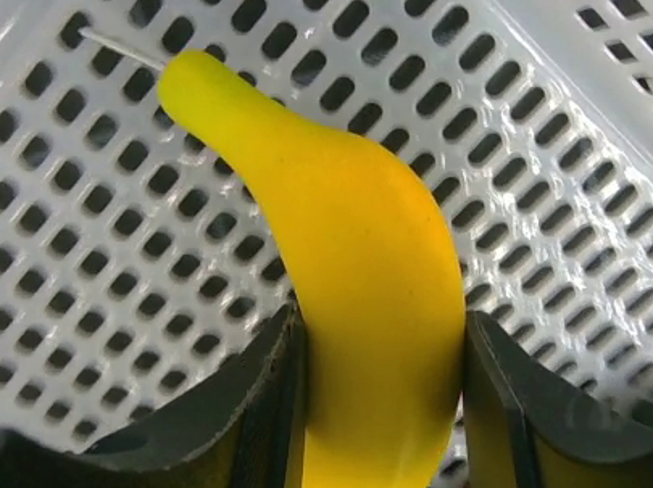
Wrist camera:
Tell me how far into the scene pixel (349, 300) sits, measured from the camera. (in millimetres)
124

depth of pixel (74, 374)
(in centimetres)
20

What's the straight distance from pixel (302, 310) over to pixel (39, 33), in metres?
0.10

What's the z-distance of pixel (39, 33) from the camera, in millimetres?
162

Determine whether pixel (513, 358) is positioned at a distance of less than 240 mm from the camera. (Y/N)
Y

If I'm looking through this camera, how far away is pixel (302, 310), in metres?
0.13

